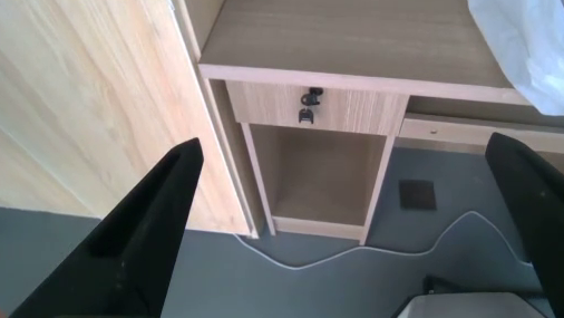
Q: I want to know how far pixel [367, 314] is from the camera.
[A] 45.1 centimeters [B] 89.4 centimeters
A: B
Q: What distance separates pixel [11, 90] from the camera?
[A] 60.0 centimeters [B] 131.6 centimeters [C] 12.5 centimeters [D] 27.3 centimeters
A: A
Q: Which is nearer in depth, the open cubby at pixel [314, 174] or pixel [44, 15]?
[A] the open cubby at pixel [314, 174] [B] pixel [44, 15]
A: B
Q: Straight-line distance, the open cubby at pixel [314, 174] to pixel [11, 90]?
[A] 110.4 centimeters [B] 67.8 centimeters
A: B
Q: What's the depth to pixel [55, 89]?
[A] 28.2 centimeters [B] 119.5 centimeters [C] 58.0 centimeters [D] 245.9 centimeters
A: C
